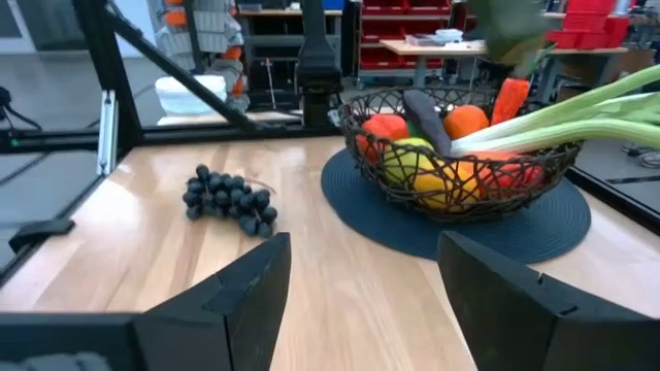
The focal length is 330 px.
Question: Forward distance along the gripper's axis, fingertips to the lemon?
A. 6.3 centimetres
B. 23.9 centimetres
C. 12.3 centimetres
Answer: B. 23.9 centimetres

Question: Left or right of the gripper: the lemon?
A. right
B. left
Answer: A. right

